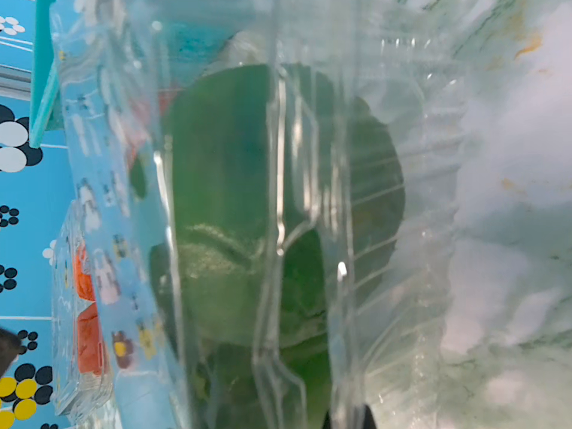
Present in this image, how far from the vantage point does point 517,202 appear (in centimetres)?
13.0

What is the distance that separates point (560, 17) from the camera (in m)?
0.12

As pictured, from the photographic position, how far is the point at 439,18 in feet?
0.52

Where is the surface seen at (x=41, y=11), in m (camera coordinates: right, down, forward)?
(-0.232, -0.184, 0.413)

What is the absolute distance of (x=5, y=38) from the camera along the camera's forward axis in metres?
0.74

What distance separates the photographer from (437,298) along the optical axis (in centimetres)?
15.0

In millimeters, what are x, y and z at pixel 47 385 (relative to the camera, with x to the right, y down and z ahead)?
(-396, 268, 747)

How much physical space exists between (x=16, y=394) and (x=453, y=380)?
2.585ft

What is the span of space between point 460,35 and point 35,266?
819 millimetres

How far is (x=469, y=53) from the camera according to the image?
5.77 inches

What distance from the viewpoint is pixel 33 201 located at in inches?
31.40

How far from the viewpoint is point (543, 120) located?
12.4 centimetres

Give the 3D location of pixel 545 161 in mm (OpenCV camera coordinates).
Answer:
(86, -16, 123)

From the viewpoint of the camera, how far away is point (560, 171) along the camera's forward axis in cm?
11.9
